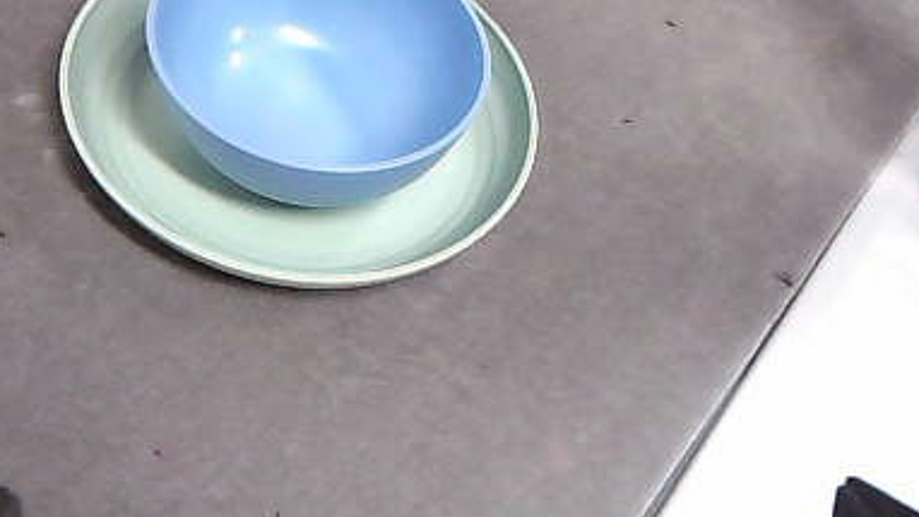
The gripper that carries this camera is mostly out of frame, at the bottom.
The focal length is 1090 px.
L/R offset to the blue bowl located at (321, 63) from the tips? left by 51 millimetres
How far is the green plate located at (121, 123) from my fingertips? 359 millimetres
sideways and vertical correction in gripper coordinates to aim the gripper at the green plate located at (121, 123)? left by 128 millimetres, down by 37 millimetres
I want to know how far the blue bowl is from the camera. 493 millimetres
